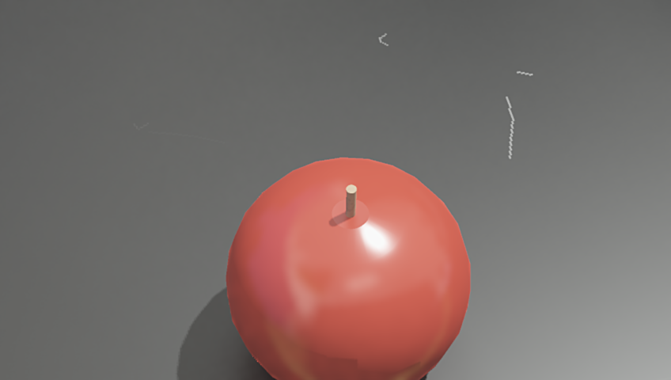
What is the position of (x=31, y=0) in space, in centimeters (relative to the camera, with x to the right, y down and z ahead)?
(-10.2, -6.4, 46.4)

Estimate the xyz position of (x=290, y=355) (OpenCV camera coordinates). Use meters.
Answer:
(-0.011, 0.041, 0.341)

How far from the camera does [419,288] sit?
1.107 feet

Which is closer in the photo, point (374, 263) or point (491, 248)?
point (374, 263)

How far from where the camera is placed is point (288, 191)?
1.147ft

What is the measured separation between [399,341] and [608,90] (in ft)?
0.47

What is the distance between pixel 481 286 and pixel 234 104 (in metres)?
0.10

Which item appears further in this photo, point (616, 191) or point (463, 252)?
point (616, 191)

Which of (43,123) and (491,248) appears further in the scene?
(43,123)

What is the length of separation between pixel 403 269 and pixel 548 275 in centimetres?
7.9

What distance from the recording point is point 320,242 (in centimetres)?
33.6

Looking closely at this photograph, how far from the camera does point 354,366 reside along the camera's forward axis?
339 millimetres

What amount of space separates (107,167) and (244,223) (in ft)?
0.27

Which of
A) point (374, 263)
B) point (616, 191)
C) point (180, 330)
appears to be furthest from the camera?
point (616, 191)

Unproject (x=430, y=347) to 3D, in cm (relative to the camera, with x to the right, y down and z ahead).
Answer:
(2.4, 3.9, 34.5)

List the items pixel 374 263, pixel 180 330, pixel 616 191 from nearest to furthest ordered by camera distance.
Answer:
1. pixel 374 263
2. pixel 180 330
3. pixel 616 191

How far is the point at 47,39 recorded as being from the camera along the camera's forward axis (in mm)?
453

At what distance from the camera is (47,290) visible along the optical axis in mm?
396

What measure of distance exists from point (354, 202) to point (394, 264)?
0.02m

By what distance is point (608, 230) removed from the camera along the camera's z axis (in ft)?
1.35

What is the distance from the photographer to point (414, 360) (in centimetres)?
34.4

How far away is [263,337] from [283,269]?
0.064ft

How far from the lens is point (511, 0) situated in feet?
1.53
